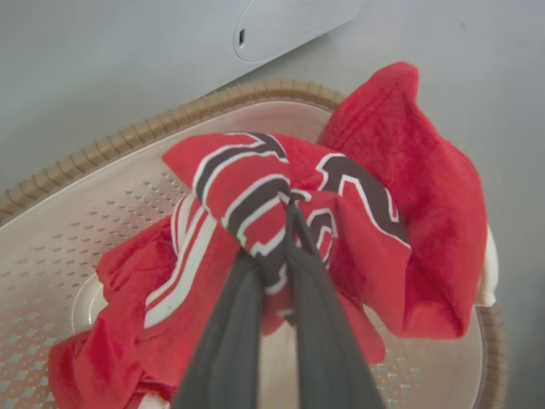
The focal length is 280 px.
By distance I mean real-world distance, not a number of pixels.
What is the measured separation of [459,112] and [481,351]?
28.7cm

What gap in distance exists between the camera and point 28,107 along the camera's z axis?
179mm

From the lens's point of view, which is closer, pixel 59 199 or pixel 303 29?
pixel 59 199

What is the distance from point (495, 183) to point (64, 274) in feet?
1.486

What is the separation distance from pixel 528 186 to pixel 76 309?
0.503 metres

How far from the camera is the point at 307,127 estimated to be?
19.6 centimetres

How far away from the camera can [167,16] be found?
0.170 m

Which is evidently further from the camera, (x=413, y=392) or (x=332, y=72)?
(x=332, y=72)

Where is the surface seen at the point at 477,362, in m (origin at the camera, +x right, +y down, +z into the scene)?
(0.123, 0.095, 0.162)

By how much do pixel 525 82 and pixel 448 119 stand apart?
133 mm

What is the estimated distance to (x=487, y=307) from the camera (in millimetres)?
160

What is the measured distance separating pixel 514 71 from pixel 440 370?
389 mm

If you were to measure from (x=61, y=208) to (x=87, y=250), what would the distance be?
0.066 meters

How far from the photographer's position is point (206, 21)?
0.192 meters

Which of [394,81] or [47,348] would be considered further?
[47,348]

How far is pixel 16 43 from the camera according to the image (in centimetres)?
13.7

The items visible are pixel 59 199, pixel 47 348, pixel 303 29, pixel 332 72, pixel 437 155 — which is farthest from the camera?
pixel 332 72

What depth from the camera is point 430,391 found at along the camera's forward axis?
7.05 inches

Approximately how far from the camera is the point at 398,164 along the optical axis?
14.4cm

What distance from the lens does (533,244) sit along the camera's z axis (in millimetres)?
319

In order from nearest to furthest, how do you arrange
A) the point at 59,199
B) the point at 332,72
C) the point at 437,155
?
the point at 437,155, the point at 59,199, the point at 332,72

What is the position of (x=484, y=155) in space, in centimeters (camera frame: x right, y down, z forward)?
(25.9, -5.9, 32.9)

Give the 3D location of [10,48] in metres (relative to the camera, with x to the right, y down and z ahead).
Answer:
(-0.132, -0.079, 0.138)
